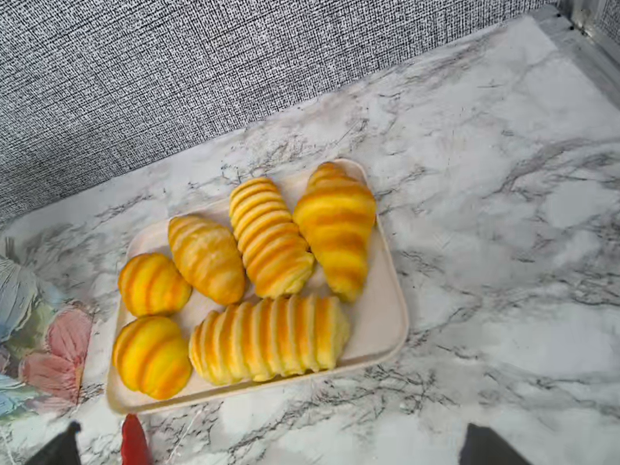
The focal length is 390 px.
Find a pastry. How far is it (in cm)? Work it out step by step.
Pixel: (201, 242)
Endpoints: (196, 215), (217, 303)
Apparent size = √((217 − 196)² + (303 − 215)²) = 90 px
True size ≈ 10.0 cm
Depth = focal length × true size ÷ apparent size = 390 × 10.0 ÷ 90 = 43.3 cm
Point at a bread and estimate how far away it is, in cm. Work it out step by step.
Pixel: (279, 262)
Endpoints: (240, 251), (296, 226)
Apparent size = √((296 − 240)² + (251 − 226)²) = 61 px
True size ≈ 6.3 cm
Depth = focal length × true size ÷ apparent size = 390 × 6.3 ÷ 61 = 40.3 cm
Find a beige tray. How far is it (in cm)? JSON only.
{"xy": [379, 313], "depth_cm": 35.0}
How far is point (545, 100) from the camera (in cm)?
40.3
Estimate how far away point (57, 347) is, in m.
0.42
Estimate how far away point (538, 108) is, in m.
0.40
